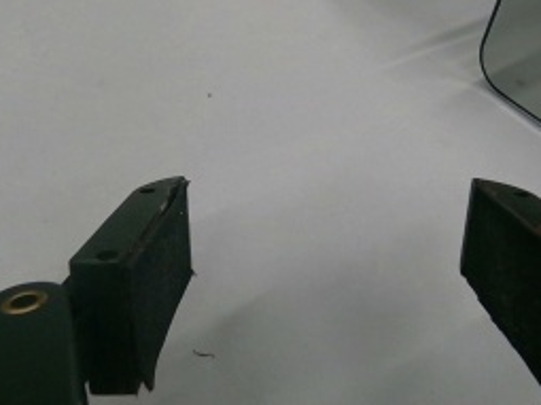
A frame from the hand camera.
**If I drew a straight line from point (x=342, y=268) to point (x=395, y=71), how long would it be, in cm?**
Close to 9 cm.

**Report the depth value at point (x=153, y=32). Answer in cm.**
I'd say 20 cm.

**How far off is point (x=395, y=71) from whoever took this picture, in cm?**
Roughly 18 cm.

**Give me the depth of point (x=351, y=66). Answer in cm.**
Around 18 cm.

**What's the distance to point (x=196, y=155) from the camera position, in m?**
Depth: 0.15 m.

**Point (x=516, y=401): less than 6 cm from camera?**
No

